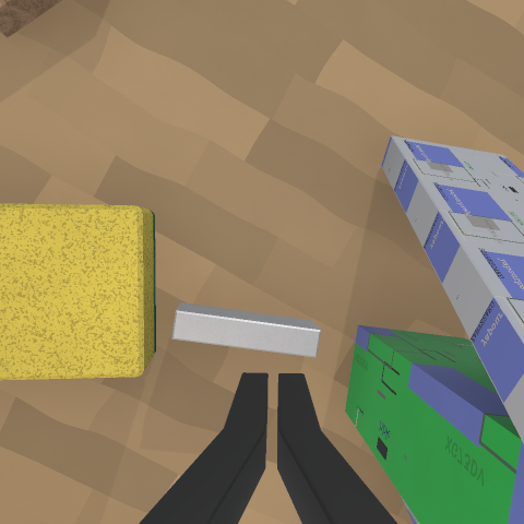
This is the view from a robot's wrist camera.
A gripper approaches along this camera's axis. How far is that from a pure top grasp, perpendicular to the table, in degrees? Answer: 5
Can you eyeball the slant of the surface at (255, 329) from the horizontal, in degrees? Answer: 1
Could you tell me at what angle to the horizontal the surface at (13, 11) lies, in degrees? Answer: 90
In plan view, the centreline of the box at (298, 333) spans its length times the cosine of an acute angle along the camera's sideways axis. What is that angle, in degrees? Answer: 9
